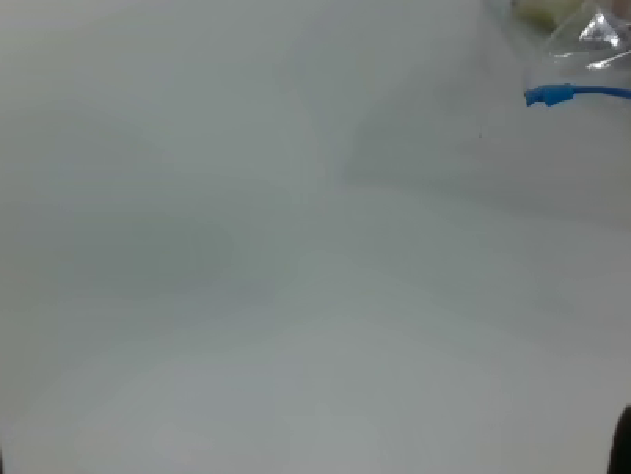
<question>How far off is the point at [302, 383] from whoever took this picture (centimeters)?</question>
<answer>Approx. 41.7 centimeters.</answer>
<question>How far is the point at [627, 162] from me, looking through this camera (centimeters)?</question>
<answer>Approx. 51.1 centimeters.</answer>
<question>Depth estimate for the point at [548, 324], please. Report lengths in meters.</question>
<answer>Approx. 0.449 meters.</answer>
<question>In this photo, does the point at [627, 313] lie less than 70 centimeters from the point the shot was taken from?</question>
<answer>Yes.</answer>
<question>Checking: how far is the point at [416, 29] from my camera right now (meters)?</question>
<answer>Approx. 0.556 meters.</answer>
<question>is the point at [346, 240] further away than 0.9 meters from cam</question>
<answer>No.</answer>
